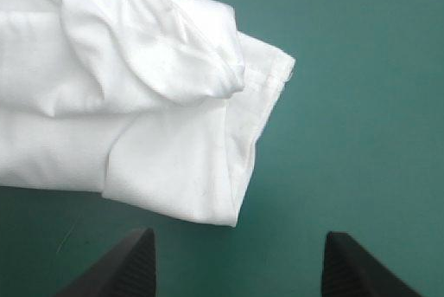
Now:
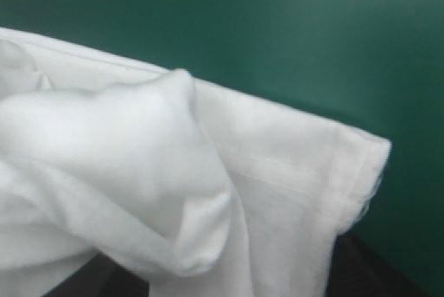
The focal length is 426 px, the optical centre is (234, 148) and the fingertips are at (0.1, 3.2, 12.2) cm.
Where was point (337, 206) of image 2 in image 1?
[275, 84]
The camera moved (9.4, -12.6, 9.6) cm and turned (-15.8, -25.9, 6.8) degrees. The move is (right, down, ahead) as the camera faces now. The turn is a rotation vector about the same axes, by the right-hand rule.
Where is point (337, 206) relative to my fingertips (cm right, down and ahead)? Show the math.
Same point in image 1: (275, 84)
Lens distortion: small
With the camera's turn undone = (275, 84) rotated by (15.8, 25.9, -6.8) degrees = (491, -89)
Disparity in y = -89 - 206 = -295 px
Pixels from centre = -89 - 148 = -237 px
Depth = (focal length * move down - pixels from centre * move ahead) / disparity = (426 * (-12.6) - (-237) * 9.6) / (-295) = (-5367.6 - (-2275.2)) / (-295) = -3092.4 / (-295) = 10.5 cm
Right of the camera = (x - centre x) * depth / focal length = (337 - 234) * 10.5 / 426 = 2.5 cm
Down from the camera = (y - centre y) * depth / focal length = (206 - 148) * 10.5 / 426 = 1.4 cm
From the fingertips = (right, down, depth) - fingertips = (2.5, 1.4, 10.5) - (0.1, 3.2, 12.2) = (2.4, -1.8, -1.7) cm
Would closing now pinch that exact spot? no
